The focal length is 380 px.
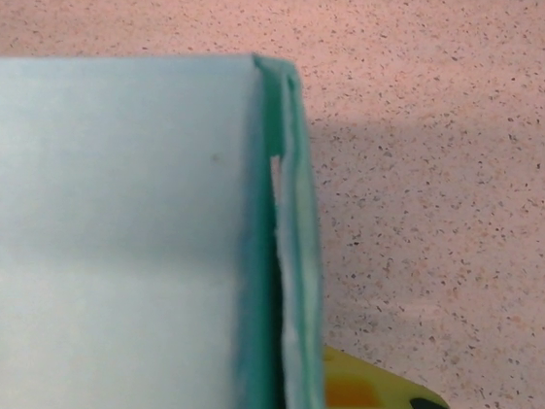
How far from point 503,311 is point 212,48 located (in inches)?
10.98

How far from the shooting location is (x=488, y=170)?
0.24m

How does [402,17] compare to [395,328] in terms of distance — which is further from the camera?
[402,17]

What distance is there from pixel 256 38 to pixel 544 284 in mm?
269

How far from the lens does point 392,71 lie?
291mm

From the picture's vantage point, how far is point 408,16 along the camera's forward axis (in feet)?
1.05

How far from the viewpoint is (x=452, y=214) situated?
9.04 inches

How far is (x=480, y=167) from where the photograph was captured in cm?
24.4

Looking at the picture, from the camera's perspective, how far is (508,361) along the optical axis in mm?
188

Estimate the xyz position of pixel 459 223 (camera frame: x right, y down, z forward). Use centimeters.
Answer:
(11.2, 1.2, 22.6)

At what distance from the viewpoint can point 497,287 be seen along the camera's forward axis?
0.21 meters

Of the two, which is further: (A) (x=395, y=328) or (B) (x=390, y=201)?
(B) (x=390, y=201)

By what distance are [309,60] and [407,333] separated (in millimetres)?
213

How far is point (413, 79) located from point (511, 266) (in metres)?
0.15

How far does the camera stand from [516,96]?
0.888 feet

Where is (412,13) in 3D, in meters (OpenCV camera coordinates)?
(0.117, -0.161, 0.322)

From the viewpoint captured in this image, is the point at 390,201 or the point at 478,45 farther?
the point at 478,45

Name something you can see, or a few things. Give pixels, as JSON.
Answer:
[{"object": "sheet", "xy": [107, 253]}]
